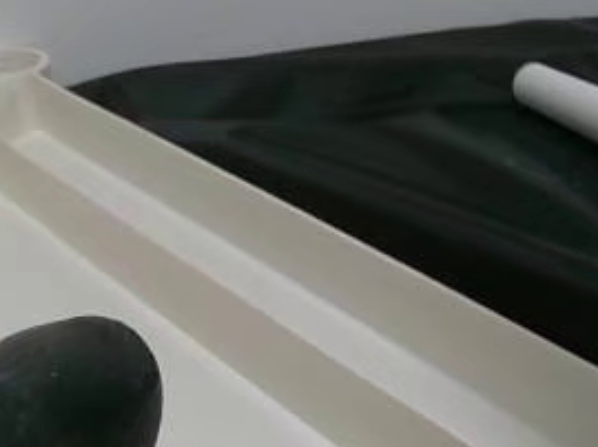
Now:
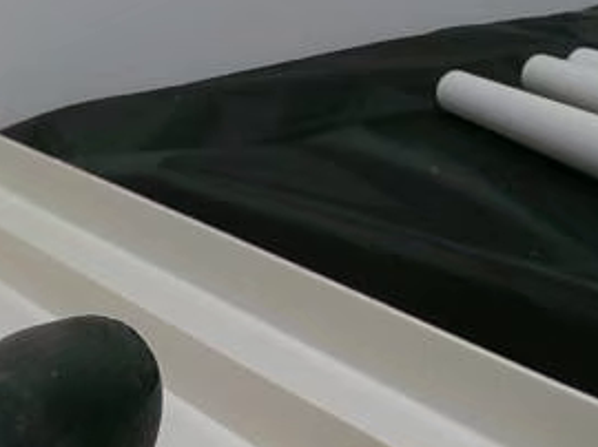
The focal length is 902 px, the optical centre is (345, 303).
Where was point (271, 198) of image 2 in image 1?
[341, 177]
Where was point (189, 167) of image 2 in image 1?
[258, 138]
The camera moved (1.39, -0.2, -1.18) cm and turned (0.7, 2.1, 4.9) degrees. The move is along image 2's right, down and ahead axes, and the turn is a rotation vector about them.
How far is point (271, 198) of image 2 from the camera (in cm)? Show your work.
Same point in image 1: (341, 177)
Lens distortion: small
Corrected for the turn = (341, 177) rotated by (-0.7, -2.1, -4.9) degrees = (298, 190)
Shift in x = 298 - 271 = 27 px
Pixels from centre = 298 - 345 = -47 px
Depth = (focal length * move right - pixels from centre * move ahead) / shift = (902 * 1.39 - (-47) * (-1.18)) / 27 = (1253.78 - 55.46) / 27 = 1198.32 / 27 = 44.4 cm
